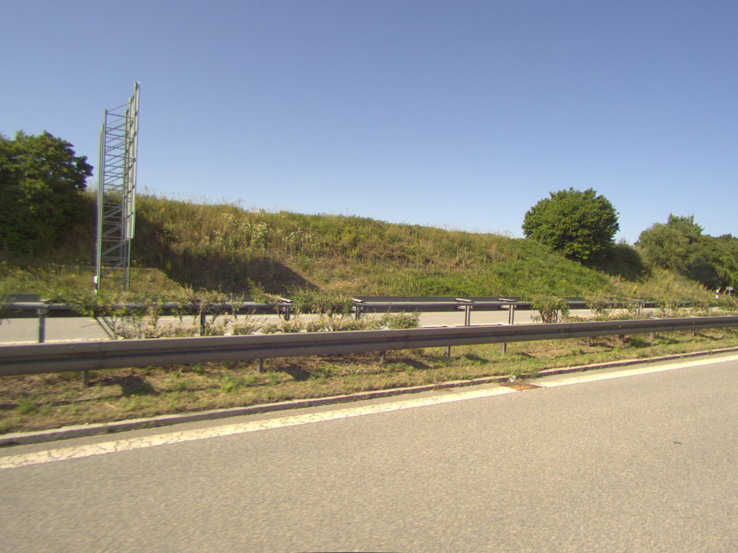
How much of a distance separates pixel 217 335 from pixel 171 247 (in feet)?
61.2

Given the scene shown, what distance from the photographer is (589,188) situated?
4391 centimetres

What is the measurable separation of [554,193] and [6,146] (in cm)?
4215

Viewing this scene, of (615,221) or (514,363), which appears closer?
(514,363)

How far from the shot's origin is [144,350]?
4.97m

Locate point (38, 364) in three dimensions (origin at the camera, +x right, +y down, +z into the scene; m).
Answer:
(-3.27, 0.84, 4.35)

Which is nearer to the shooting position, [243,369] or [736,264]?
[243,369]

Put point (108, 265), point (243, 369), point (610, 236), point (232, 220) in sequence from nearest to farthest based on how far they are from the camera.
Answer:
1. point (243, 369)
2. point (108, 265)
3. point (232, 220)
4. point (610, 236)

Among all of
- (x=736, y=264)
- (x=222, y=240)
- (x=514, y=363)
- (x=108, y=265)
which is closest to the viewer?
(x=514, y=363)

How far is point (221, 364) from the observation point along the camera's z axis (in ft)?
19.7

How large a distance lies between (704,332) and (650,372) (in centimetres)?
628

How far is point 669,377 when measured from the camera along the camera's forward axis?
772 cm

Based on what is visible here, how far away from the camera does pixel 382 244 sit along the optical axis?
3102 cm

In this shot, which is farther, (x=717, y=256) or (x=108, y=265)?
(x=717, y=256)

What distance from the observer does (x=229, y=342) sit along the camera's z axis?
5.39 metres

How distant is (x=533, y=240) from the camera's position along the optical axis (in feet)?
140

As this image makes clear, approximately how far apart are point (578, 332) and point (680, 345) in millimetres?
3375

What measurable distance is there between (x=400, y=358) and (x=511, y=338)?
7.28 ft

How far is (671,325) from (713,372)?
3.41 metres

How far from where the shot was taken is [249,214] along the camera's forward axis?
89.7ft

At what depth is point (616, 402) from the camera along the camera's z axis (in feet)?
19.8

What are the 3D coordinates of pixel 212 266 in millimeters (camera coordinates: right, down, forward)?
(-7920, -491, 22697)

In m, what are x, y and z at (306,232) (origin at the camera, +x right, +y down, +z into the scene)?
(-3.92, -2.69, 28.43)
